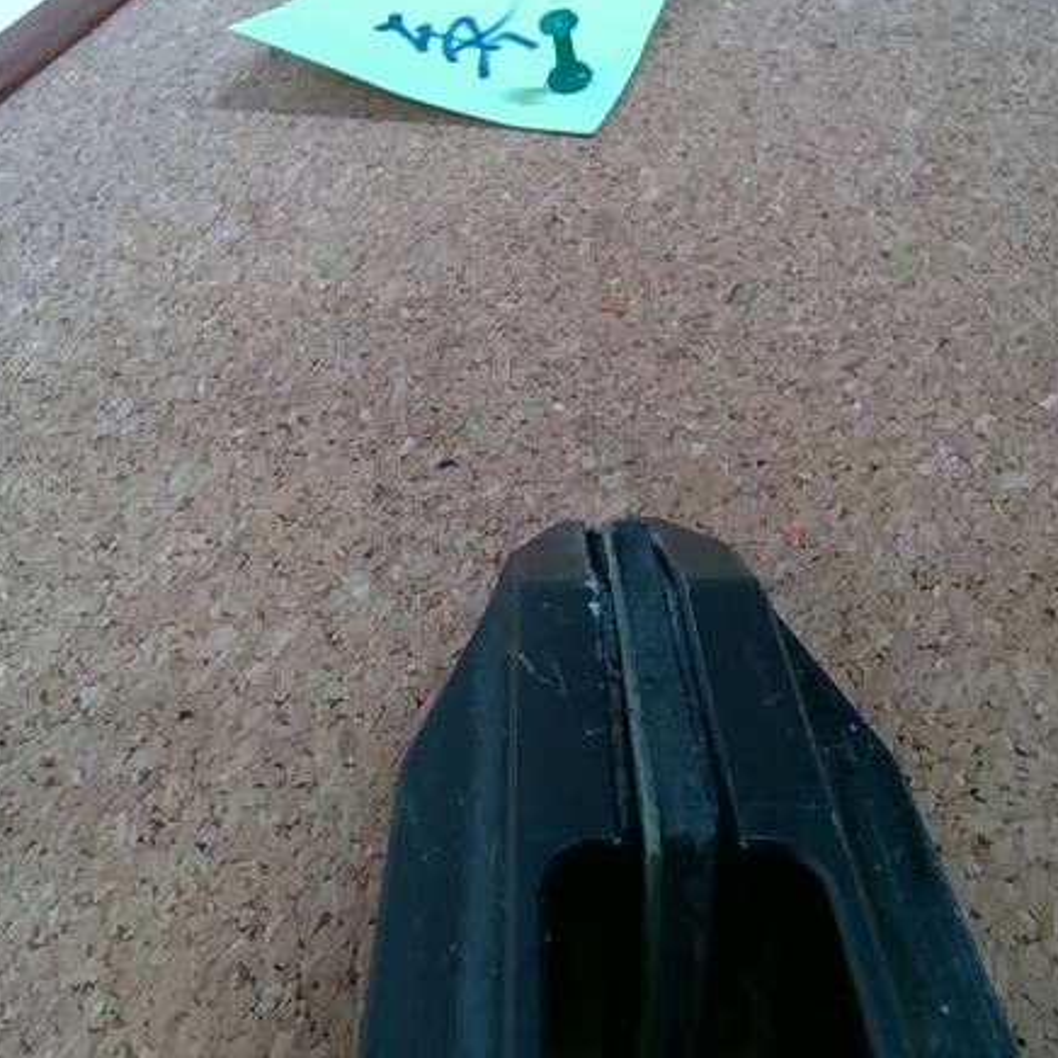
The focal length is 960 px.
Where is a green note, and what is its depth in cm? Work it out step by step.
Location: (440, 37)
Endpoints: (263, 41), (643, 47)
Apparent size = √((643 − 263)² + (47 − 41)²) = 380 px
True size ≈ 7.6 cm
Depth = focal length × true size ÷ apparent size = 960 × 7.6 ÷ 380 = 19.2 cm
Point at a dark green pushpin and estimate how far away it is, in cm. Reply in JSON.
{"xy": [569, 76], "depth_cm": 17.1}
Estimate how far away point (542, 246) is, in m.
0.145
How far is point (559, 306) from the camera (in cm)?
13.7
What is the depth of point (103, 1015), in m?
0.088
